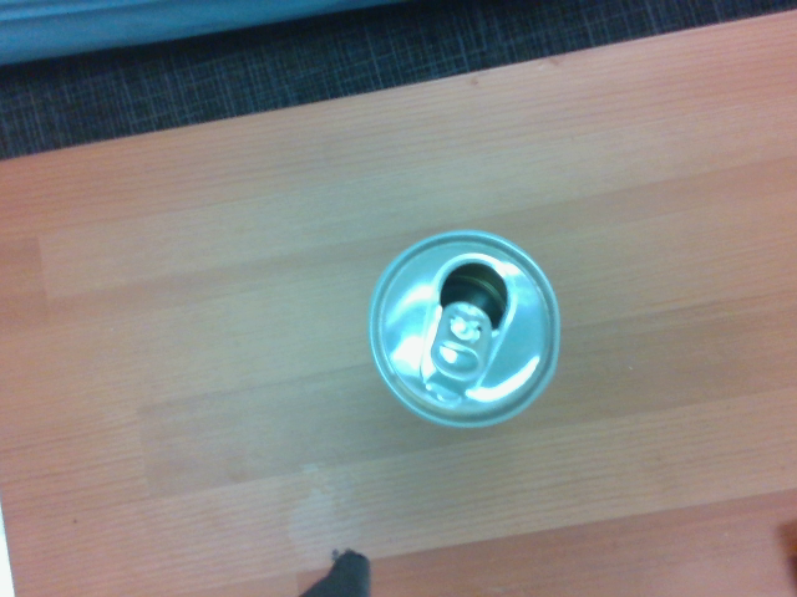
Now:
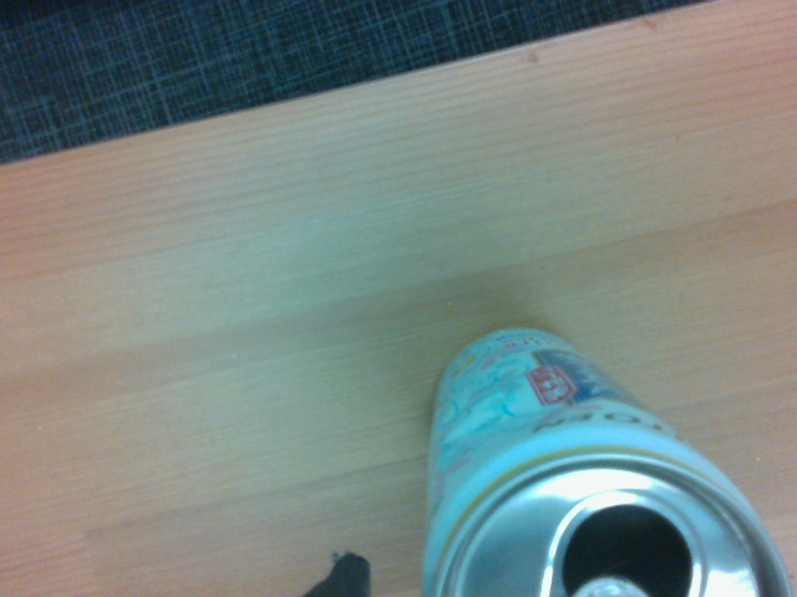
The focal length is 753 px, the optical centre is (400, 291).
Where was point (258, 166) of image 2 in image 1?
[281, 147]
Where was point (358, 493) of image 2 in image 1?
[341, 385]
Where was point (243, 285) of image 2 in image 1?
[265, 231]
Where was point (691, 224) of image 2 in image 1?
[582, 198]
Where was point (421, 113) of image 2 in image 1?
[396, 116]
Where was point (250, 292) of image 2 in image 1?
[270, 236]
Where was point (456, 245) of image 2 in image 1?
[418, 208]
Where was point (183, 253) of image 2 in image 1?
[225, 206]
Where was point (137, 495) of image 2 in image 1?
[179, 382]
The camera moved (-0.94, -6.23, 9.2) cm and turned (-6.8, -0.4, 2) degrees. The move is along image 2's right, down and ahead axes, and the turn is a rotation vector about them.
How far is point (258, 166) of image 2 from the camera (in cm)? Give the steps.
Same point in image 1: (281, 147)
Lens distortion: small
Corrected for the turn = (281, 147) rotated by (6.8, 0.4, -2) degrees = (276, 56)
Shift in y = 56 - 166 = -110 px
Pixels from centre = 56 - 291 = -235 px
Depth = (focal length * move down - pixels from centre * move ahead) / shift = (753 * (-6.23) - (-235) * 9.2) / (-110) = (-4691.19 - (-2162)) / (-110) = -2529.19 / (-110) = 23.0 cm
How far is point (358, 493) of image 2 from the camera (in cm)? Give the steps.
Same point in image 1: (341, 385)
Lens distortion: small
Corrected for the turn = (341, 385) rotated by (6.8, 0.4, -2) degrees = (348, 297)
Shift in y = 297 - 493 = -196 px
Pixels from centre = 297 - 291 = 6 px
Depth = (focal length * move down - pixels from centre * move ahead) / shift = (753 * (-6.23) - 6 * 9.2) / (-196) = (-4691.19 - 55.2) / (-196) = -4746.39 / (-196) = 24.2 cm
